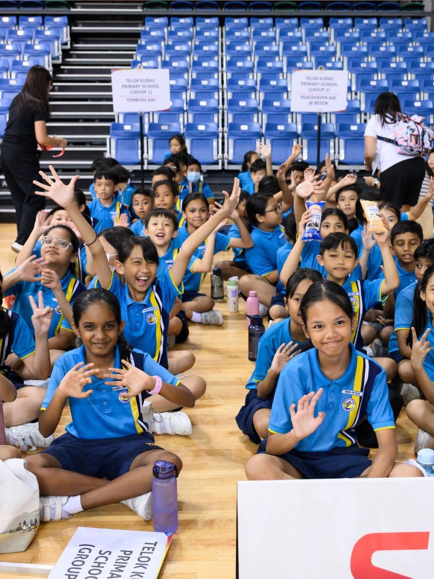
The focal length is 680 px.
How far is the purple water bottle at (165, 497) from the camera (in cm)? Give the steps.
Edges: (165, 460), (165, 533)
Real size ≈ 23.4 cm
Apparent size = 533 − 460 = 73 px
Distance = focal length × real size ÷ apparent size = 680 × 23.4 ÷ 73 = 218.0 cm
